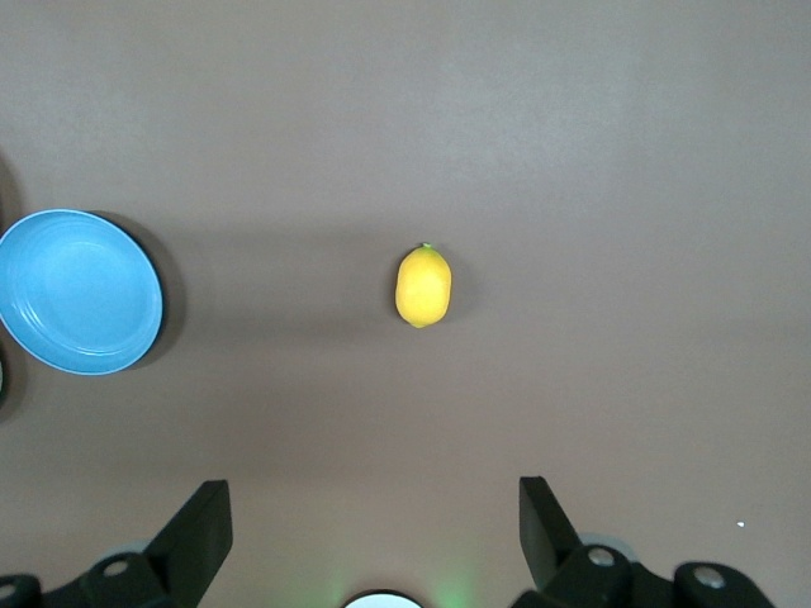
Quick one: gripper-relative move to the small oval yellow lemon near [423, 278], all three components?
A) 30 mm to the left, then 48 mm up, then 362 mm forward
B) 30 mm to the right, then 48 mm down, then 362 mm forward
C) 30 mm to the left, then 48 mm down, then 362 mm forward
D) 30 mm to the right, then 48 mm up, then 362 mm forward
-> D
